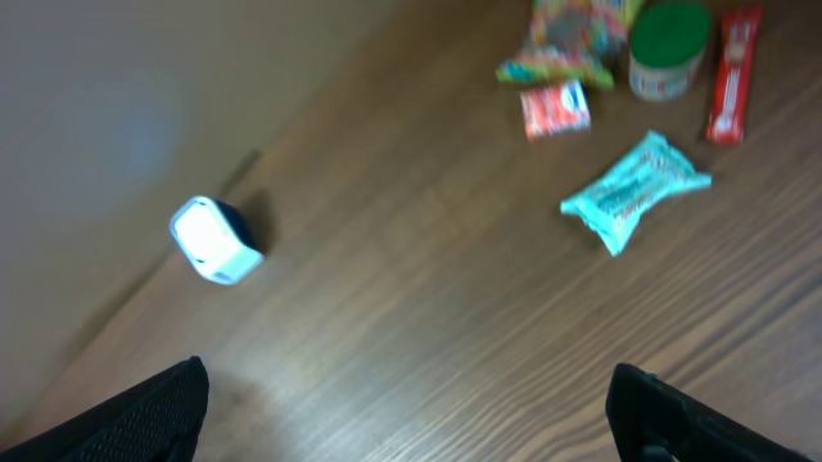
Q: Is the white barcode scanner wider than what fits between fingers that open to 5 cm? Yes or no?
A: Yes.
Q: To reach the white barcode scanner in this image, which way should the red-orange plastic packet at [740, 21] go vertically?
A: down
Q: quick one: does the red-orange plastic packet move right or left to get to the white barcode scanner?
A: left
